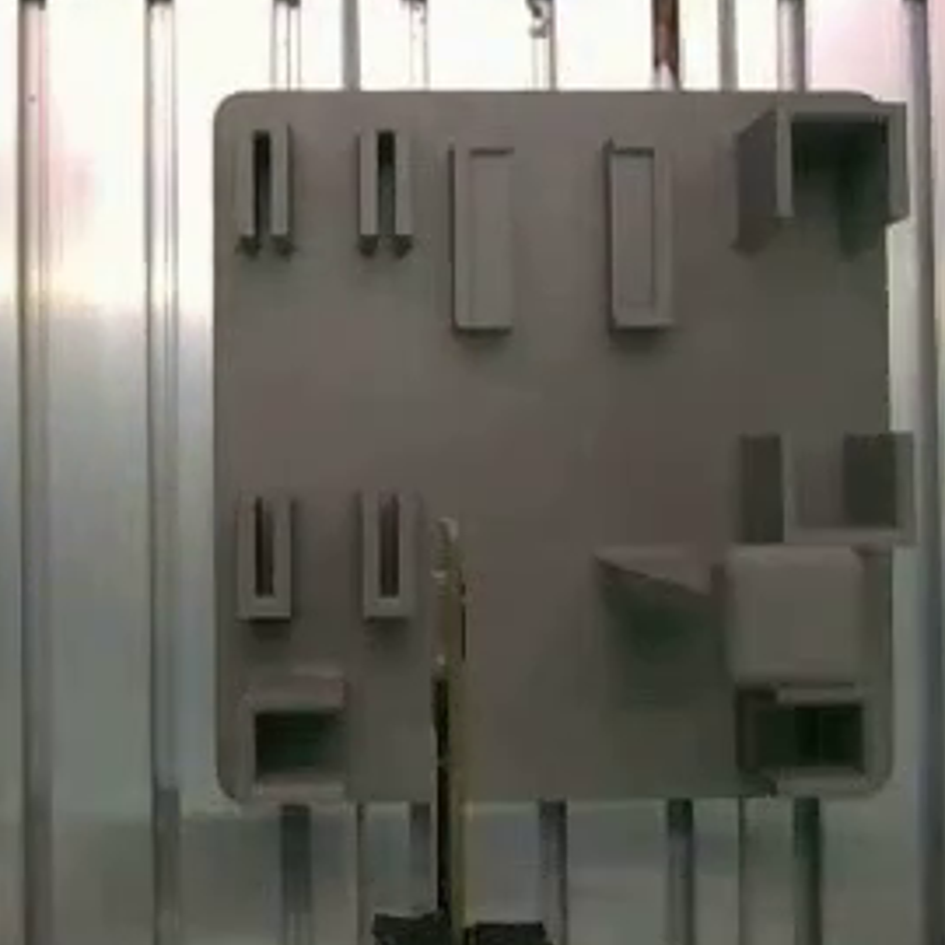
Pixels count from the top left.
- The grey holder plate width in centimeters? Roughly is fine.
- 20 cm
